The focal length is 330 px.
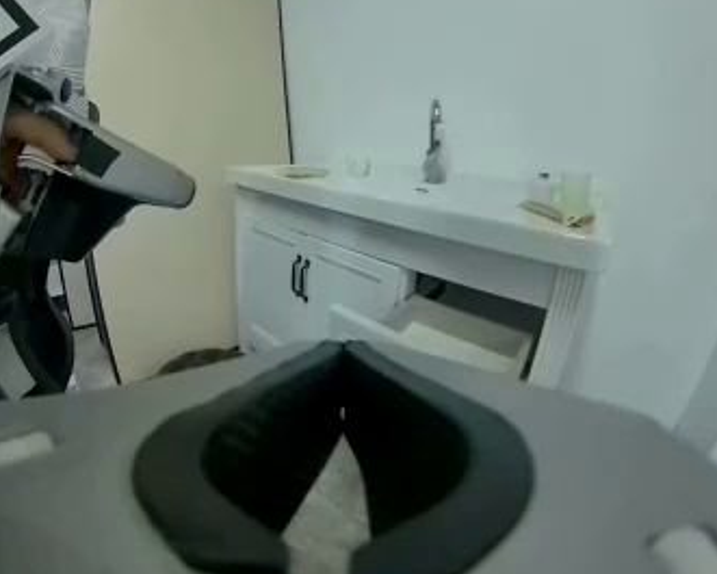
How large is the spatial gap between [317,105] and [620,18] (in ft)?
3.722

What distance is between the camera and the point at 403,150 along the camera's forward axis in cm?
105.9

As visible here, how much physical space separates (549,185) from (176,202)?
2.677 ft

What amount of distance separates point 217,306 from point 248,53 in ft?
3.626

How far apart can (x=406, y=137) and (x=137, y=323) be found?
1173 millimetres

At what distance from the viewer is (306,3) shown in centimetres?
105.6

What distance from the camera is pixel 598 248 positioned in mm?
397

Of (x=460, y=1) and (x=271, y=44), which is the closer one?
(x=460, y=1)

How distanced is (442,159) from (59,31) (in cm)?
100.9

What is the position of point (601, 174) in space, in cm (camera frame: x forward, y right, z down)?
(71.2, 64.1, -25.0)

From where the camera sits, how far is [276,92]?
1.262 m

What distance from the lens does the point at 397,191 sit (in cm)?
85.3

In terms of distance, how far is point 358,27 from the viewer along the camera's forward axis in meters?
0.967

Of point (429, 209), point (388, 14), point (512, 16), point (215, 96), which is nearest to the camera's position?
point (429, 209)

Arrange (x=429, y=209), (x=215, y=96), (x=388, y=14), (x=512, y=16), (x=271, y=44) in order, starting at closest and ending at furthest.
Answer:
(x=429, y=209), (x=512, y=16), (x=388, y=14), (x=215, y=96), (x=271, y=44)

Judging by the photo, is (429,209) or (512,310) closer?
(429,209)

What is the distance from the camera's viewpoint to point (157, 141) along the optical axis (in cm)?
96.9

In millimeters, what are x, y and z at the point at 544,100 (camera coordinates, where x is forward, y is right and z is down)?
(725, 525, -473)

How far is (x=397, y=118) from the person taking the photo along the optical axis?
102.4cm

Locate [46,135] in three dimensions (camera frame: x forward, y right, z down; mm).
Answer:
(126, -177, -70)

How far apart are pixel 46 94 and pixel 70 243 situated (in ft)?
0.316

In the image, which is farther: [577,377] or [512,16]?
[577,377]

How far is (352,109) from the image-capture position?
1.122 m
